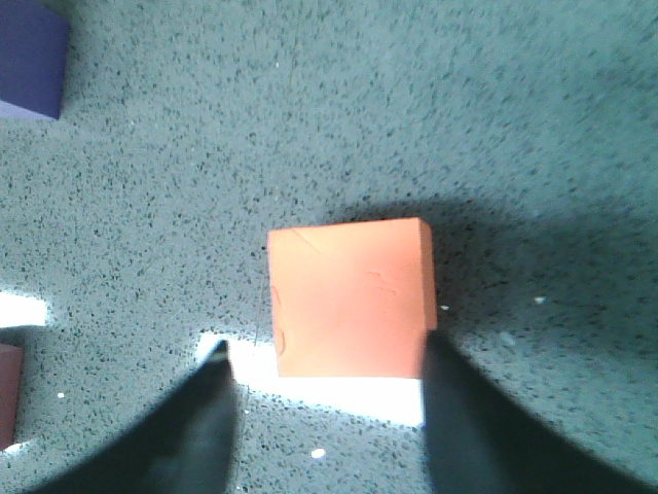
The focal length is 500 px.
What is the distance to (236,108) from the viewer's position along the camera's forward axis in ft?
0.915

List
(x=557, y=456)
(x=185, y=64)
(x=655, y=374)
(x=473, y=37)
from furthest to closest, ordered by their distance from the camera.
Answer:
(x=185, y=64), (x=473, y=37), (x=655, y=374), (x=557, y=456)

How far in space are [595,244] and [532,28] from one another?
0.104 metres

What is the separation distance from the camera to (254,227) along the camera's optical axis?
272 mm

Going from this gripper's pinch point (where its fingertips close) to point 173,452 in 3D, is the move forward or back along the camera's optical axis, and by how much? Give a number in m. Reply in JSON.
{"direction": "back", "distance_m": 0.030}

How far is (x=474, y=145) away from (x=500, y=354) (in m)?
0.098

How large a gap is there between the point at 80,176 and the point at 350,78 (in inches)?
6.69

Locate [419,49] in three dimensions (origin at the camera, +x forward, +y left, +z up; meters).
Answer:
(0.253, -0.047, 0.092)

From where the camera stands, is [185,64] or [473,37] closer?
[473,37]

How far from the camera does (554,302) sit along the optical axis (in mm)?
229

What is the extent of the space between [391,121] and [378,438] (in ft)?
0.511

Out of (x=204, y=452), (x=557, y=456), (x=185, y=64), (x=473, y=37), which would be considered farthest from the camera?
(x=185, y=64)

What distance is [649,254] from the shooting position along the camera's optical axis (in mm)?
220

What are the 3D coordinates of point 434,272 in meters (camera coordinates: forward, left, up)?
(0.244, -0.052, -0.018)

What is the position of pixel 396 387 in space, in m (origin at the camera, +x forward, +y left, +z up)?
(0.246, -0.034, -0.074)

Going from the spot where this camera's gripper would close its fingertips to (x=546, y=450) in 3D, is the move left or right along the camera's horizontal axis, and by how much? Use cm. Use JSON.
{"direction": "right", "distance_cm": 2.7}

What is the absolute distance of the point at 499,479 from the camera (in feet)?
0.275

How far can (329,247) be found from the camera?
19.7cm

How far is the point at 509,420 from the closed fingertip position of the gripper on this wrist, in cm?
4.5

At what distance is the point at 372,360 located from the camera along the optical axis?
0.625ft

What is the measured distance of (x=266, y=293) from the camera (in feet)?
0.878

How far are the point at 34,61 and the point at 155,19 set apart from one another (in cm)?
7.1

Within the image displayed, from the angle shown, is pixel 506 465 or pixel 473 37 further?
pixel 473 37

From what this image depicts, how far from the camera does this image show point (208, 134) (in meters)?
0.283

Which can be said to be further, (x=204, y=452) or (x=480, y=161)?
(x=480, y=161)

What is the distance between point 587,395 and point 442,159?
0.406ft

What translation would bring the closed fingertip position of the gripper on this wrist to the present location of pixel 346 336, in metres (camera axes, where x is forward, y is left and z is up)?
(0.077, -0.005, -0.007)
